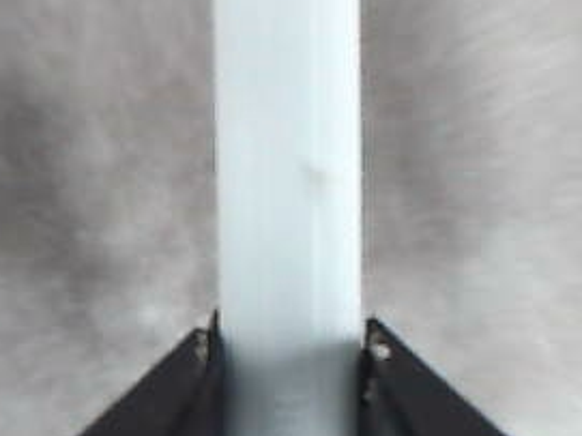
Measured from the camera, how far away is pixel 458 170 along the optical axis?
178 mm

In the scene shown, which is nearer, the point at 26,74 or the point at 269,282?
the point at 269,282

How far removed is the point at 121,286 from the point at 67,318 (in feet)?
0.035

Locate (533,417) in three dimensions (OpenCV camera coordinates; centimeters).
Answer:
(4.4, 3.6, 17.9)

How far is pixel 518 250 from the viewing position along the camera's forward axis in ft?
0.586

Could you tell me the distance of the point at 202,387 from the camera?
4.41 inches

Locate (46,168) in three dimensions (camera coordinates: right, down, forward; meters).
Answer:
(-0.043, -0.009, 0.171)

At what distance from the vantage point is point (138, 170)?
0.565ft

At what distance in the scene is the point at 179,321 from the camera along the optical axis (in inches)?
6.82

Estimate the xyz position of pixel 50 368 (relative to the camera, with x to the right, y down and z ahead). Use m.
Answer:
(-0.042, 0.026, 0.172)

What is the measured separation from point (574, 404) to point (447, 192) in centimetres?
4.5

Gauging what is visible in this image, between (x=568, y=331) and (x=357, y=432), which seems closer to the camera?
(x=357, y=432)

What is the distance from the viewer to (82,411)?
0.565 feet

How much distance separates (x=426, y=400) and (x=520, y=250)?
77 millimetres

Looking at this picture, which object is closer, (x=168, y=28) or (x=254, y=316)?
(x=254, y=316)

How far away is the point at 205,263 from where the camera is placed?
17.3 centimetres

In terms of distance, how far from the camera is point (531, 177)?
0.179 meters

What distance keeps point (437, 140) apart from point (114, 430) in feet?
0.312

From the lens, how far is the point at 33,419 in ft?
0.563
